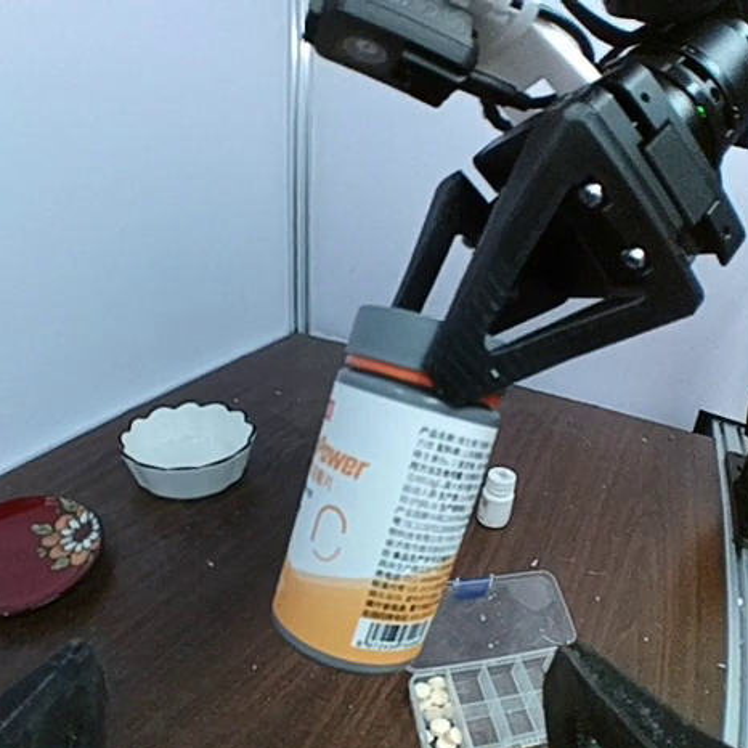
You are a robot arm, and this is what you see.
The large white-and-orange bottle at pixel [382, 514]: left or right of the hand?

right

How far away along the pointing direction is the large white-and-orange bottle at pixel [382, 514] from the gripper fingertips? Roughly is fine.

2 in

